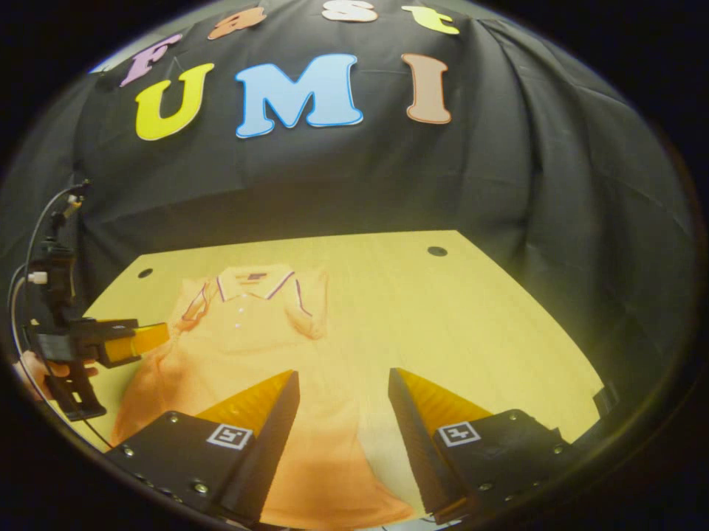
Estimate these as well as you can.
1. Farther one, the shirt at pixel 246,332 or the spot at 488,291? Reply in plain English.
Probably the spot at 488,291.
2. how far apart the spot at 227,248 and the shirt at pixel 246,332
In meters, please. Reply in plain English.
About 0.394 m, straight-line.
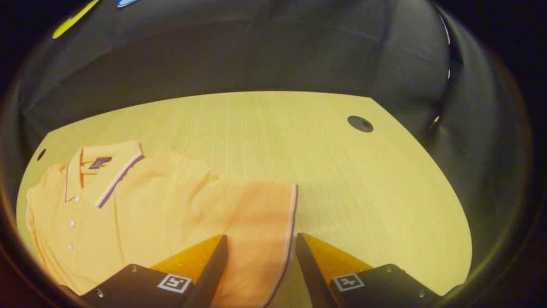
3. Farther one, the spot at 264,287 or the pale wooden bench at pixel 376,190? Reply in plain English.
Probably the pale wooden bench at pixel 376,190.
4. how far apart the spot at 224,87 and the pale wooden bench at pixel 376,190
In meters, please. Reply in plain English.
About 0.351 m, straight-line.
